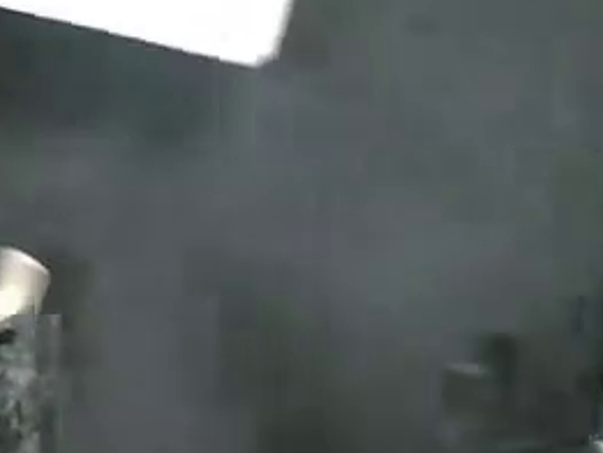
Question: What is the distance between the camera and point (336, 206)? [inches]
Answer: approximately 6.8 in

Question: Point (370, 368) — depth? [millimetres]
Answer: approximately 180 mm

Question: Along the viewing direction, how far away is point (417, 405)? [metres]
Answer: approximately 0.183 m

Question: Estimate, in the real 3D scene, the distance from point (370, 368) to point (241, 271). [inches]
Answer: approximately 1.1 in

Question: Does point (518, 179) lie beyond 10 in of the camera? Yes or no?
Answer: no

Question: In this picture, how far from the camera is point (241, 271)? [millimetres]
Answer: approximately 171 mm

